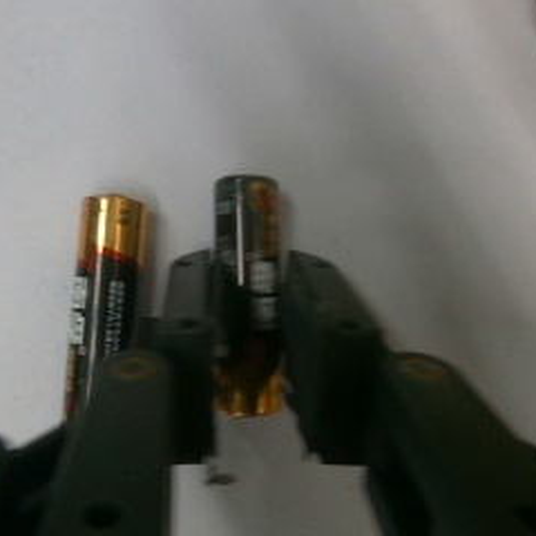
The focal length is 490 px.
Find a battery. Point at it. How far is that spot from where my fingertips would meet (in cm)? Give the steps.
Where the fingertips would meet: pixel (238, 295), depth ≈ 11.2 cm
Battery: pixel (110, 251), depth ≈ 9.9 cm
Forward = object depth - fingertip depth = 9.9 - 11.2 = -1.3 cm
Right of the fingertips ≈ -2.7 cm
Down from the fingertips ≈ -1.0 cm
Distance = sqrt(forward^2 + right^2 + down^2) = sqrt((-1.3)^2 + (-2.7)^2 + (-1.0)^2) = 3.2 cm
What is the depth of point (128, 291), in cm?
9.9
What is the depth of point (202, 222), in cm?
11.2
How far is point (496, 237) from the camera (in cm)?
11.1
